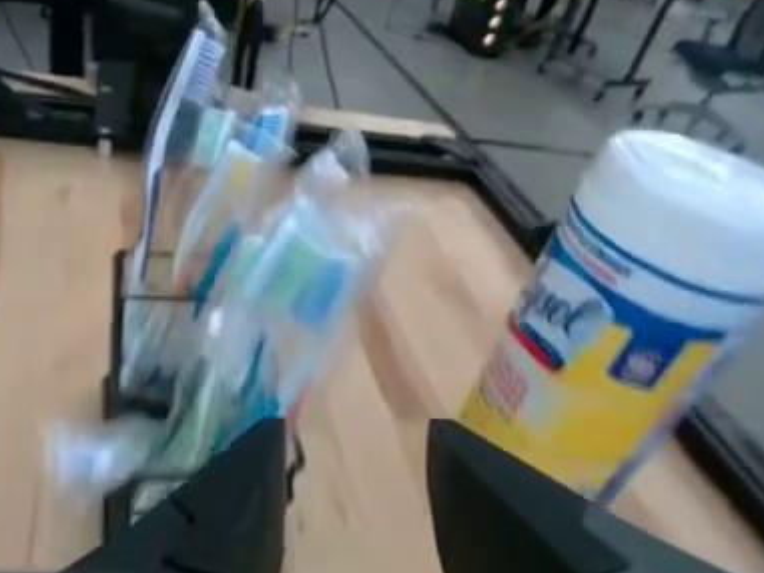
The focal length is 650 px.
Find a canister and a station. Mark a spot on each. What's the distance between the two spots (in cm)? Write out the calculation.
Canister: at (636, 311), depth ≈ 30.0 cm
Station: at (129, 351), depth ≈ 34.2 cm
Gap across the image ≈ 24.7 cm
Depth gap = 34.2 − 30.0 = 4.2 cm
Total distance = √(gap across the image² + depth gap²) = √(24.7² + 4.2²) = 25.1 cm
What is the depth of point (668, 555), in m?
0.061
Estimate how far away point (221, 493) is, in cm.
7.6
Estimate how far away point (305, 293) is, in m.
0.214
